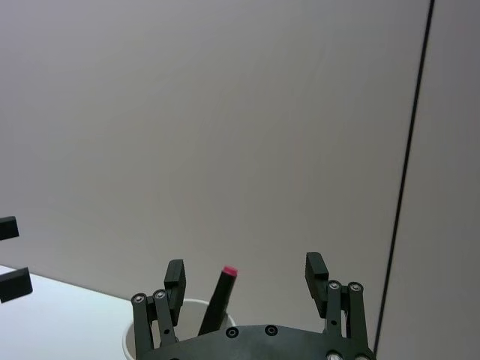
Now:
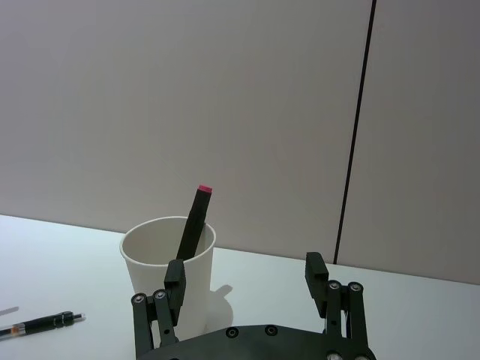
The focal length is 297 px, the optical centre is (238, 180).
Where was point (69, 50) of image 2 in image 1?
[107, 111]
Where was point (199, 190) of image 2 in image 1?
[223, 273]
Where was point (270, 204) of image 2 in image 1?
[301, 287]
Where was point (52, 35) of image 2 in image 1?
[94, 96]
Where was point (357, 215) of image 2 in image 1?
[405, 311]
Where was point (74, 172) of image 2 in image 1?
[93, 230]
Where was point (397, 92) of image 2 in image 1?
[454, 174]
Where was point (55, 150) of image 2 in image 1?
[78, 206]
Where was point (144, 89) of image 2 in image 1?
[175, 152]
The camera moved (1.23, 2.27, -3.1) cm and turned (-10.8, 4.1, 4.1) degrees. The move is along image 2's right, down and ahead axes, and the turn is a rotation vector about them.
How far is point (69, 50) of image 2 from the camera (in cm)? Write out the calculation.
Same point in image 1: (107, 111)
Lens distortion: small
Corrected for the turn = (107, 111) rotated by (10.8, -4.1, -4.1) degrees = (64, 56)
Shift in y = 56 − 50 = 6 px, too small to triangulate
Depth ≈ 41.3 cm
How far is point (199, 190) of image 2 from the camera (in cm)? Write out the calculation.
Same point in image 1: (223, 273)
Lens distortion: small
Corrected for the turn = (223, 273) rotated by (10.8, -4.1, -4.1) degrees = (207, 216)
Shift in y = 216 − 190 = 26 px
Pixels from centre = 216 − 180 = 36 px
Depth = (focal length × move down − pixels from centre × move ahead) ÷ shift = (297 × 2.27 − 36 × (-3.1)) ÷ 26 = (674.19 − (-111.6)) ÷ 26 = 785.79 ÷ 26 = 30.2 cm
